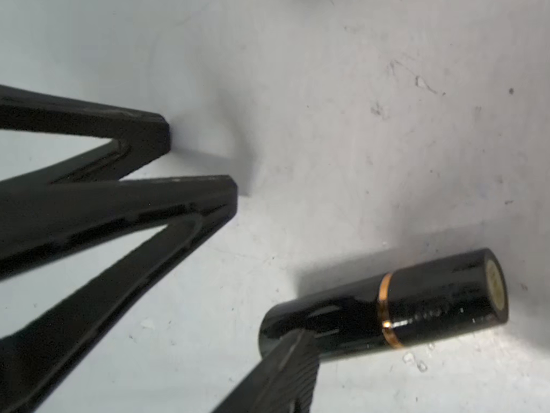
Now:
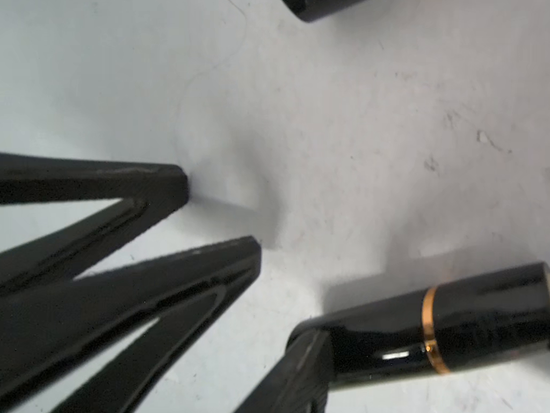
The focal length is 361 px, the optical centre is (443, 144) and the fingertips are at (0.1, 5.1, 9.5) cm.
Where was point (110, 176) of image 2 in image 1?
[97, 114]
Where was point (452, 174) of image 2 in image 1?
[395, 117]
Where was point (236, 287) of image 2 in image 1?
[212, 222]
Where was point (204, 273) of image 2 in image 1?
[183, 198]
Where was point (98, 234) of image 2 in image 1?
[85, 171]
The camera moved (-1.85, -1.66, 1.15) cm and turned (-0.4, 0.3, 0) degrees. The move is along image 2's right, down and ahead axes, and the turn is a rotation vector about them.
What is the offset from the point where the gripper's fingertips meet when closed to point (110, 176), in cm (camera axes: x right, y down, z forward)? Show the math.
Same point in image 1: (97, 114)
Lens distortion: small, but non-square pixels can throw off triangulation
Depth ~ 10.7 cm
Right of the camera = (x - centre x) * depth / focal length = (110 - 443) * 10.7 / 361 = -9.9 cm
Down from the camera = (y - centre y) * depth / focal length = (176 - 144) * 10.7 / 361 = 0.9 cm
From the fingertips = (right, down, depth) - fingertips = (-9.9, 0.9, 10.7) - (0.1, 5.1, 9.5) = (-10.0, -4.2, 1.2) cm
Is that point where the fingertips would close? no
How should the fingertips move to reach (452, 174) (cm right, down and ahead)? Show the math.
Same point in image 1: (395, 117)
Lens distortion: small, but non-square pixels can throw off triangulation
Depth ~ 10.3 cm
Right of the camera = (x - centre x) * depth / focal length = (452 - 443) * 10.3 / 361 = 0.3 cm
Down from the camera = (y - centre y) * depth / focal length = (174 - 144) * 10.3 / 361 = 0.9 cm
From the fingertips = (right, down, depth) - fingertips = (0.3, 0.9, 10.3) - (0.1, 5.1, 9.5) = (0.2, -4.2, 0.8) cm
Is that point where the fingertips would close? no
